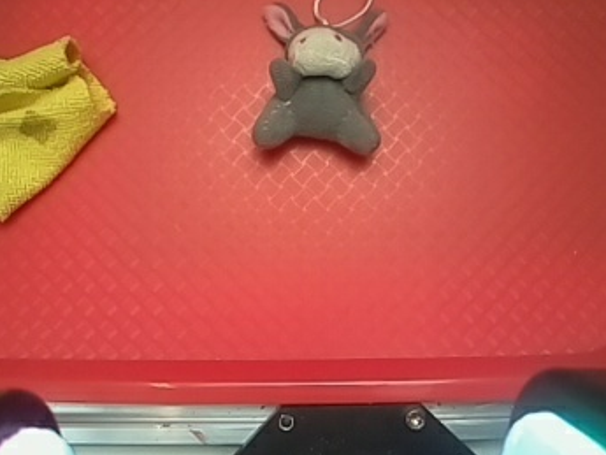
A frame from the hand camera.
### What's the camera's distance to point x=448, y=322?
Approximately 29.4 cm.

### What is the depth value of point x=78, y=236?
Approximately 29.1 cm.

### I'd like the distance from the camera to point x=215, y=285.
Approximately 29.2 cm.

